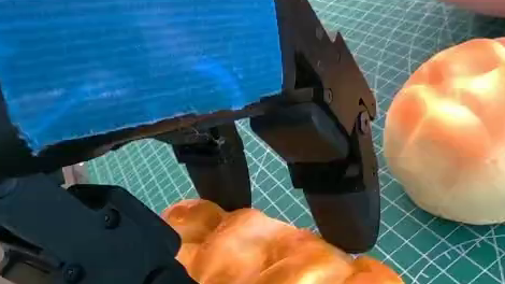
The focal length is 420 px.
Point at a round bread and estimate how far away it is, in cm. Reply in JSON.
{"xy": [492, 127], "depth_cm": 13.6}
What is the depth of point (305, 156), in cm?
13.2
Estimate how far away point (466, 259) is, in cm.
15.5
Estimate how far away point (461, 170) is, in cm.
14.2
